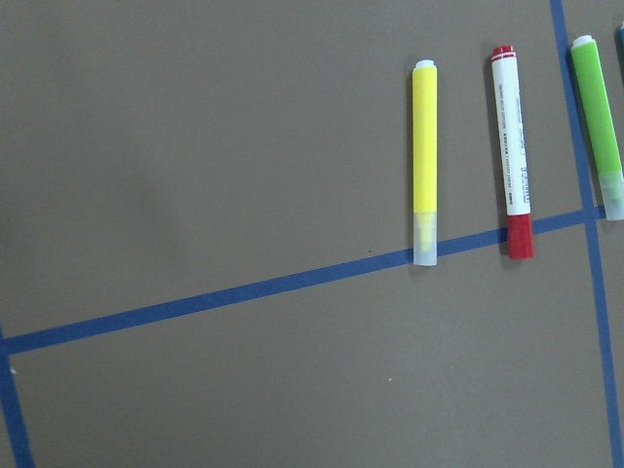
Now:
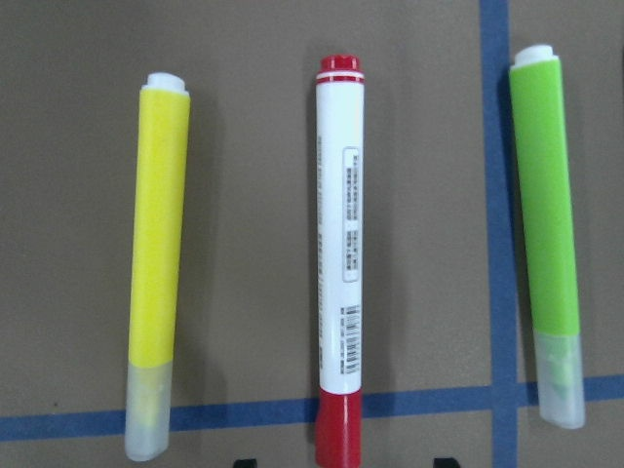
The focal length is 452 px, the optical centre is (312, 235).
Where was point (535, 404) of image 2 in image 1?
[604, 216]
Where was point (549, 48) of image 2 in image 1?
[590, 36]
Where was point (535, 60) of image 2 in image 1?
[584, 42]
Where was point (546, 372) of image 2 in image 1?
[609, 194]
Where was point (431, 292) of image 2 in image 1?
[548, 163]
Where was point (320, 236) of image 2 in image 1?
[504, 134]
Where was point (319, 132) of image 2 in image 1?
[498, 83]
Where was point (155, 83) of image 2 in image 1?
[426, 64]
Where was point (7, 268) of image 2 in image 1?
[341, 174]
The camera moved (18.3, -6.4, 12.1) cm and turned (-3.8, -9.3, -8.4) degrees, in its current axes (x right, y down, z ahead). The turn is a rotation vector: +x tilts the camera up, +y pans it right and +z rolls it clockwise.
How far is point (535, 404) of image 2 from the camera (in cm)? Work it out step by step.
Same point in image 1: (604, 216)
Lens distortion: small
Corrected for the turn = (604, 216) rotated by (3.8, 9.3, 8.4) degrees = (724, 236)
Parallax in x = 724 - 535 = 189 px
Pixels from centre = 724 - 312 = 412 px
Depth = (focal length * move right - pixels from centre * move ahead) / parallax = (452 * 18.3 - 412 * 12.1) / 189 = (8271.6 - 4985.2) / 189 = 3286.4 / 189 = 17.4 cm
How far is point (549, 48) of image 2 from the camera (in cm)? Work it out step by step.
Same point in image 1: (590, 36)
Lens distortion: small
Corrected for the turn = (590, 36) rotated by (3.8, 9.3, 8.4) degrees = (750, 26)
Parallax in x = 750 - 549 = 201 px
Pixels from centre = 750 - 312 = 438 px
Depth = (focal length * move right - pixels from centre * move ahead) / parallax = (452 * 18.3 - 438 * 12.1) / 201 = (8271.6 - 5299.8) / 201 = 2971.8 / 201 = 14.8 cm
